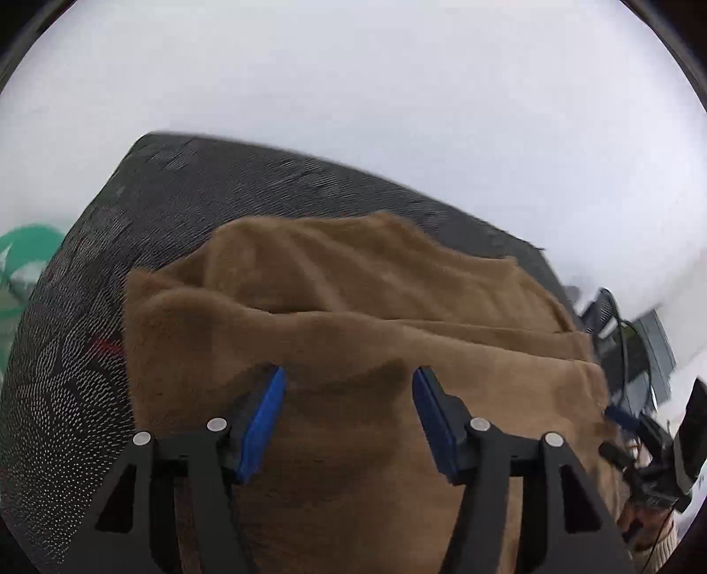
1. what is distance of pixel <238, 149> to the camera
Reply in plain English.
9.8 inches from the camera.
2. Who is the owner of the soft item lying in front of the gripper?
The photo does not show who owns it.
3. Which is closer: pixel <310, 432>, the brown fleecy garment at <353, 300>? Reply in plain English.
Looks like pixel <310, 432>.
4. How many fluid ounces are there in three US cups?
24 fluid ounces
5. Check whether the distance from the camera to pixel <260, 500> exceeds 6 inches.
no
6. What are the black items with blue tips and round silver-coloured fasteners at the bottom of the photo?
Gripper fingers
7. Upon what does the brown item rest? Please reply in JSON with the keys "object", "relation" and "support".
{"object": "brown fabric", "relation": "on", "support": "dark patterned surface"}
